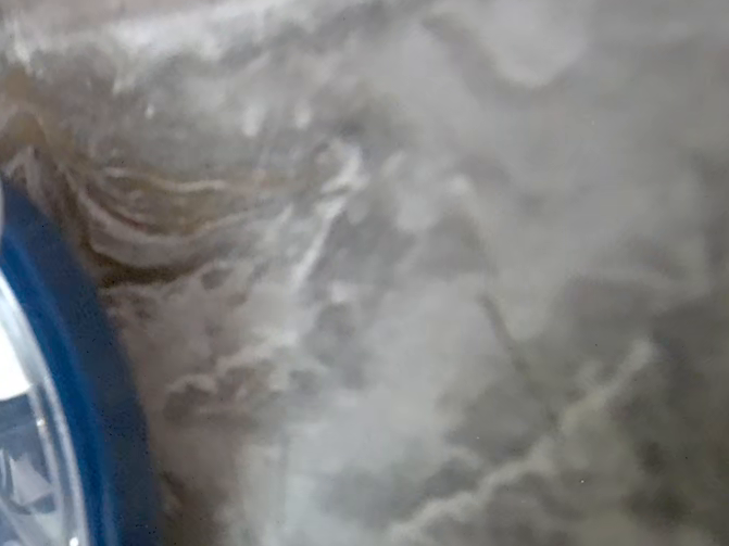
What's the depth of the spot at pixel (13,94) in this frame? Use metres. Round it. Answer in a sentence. The range from the camera to the spot at pixel (13,94) is 0.08 metres.
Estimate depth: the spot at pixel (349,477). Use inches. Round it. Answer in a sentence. The camera sees the spot at pixel (349,477) at a depth of 3 inches.
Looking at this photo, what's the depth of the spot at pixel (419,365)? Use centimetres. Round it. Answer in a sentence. From the viewpoint of this photo, the spot at pixel (419,365) is 6 centimetres away.
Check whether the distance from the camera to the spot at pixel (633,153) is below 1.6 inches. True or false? False.
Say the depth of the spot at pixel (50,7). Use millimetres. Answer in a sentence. The spot at pixel (50,7) sits 74 millimetres from the camera.
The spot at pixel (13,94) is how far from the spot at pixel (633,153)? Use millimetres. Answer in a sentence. A straight line from the spot at pixel (633,153) to the spot at pixel (13,94) would be 59 millimetres long.
